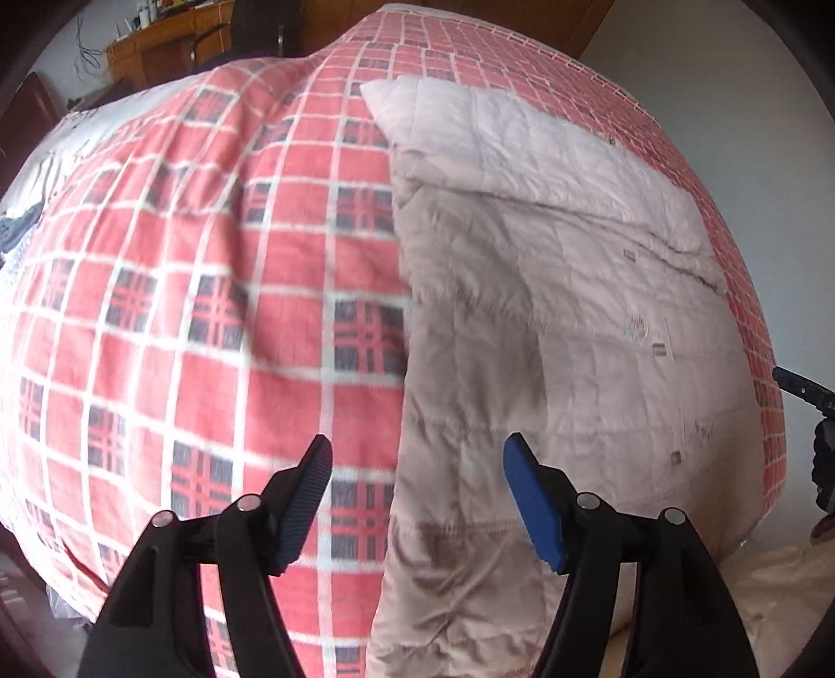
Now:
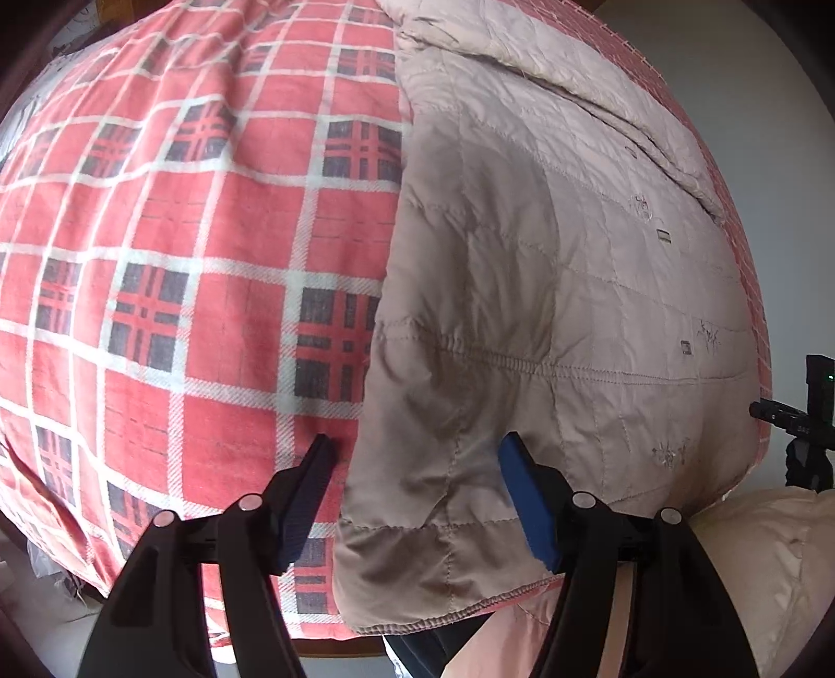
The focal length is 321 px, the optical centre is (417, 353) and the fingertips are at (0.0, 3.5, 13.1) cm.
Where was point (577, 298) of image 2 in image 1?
[563, 459]
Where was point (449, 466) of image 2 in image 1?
[446, 605]
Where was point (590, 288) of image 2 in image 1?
[576, 445]
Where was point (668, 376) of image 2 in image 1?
[653, 493]
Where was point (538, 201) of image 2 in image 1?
[527, 385]
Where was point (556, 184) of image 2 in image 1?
[548, 349]
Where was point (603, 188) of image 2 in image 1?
[596, 326]
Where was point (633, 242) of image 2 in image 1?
[624, 378]
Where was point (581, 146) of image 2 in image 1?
[576, 281]
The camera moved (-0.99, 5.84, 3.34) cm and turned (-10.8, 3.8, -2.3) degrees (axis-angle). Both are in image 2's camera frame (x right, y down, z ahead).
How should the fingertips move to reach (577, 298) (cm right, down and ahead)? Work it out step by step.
Same point in image 1: (563, 459)
Lens distortion: too large to triangulate
Depth by eye ≈ 14.3 cm
Right of the camera ≈ 7.9 cm
Down from the camera ≈ -2.8 cm
Offset = (right, down, depth) - fingertips = (7.9, -2.8, 14.3) - (0.0, 3.5, 13.1) = (7.9, -6.3, 1.2) cm
Would closing now pinch that exact spot? no
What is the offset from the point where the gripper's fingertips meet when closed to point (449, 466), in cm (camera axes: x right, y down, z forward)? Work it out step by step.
Same point in image 1: (446, 605)
Lens distortion: too large to triangulate
Depth by eye ≈ 10.8 cm
Right of the camera ≈ 1.1 cm
Down from the camera ≈ 4.0 cm
Offset = (right, down, depth) - fingertips = (1.1, 4.0, 10.8) - (0.0, 3.5, 13.1) = (1.1, 0.5, -2.3) cm
Would closing now pinch that exact spot? yes
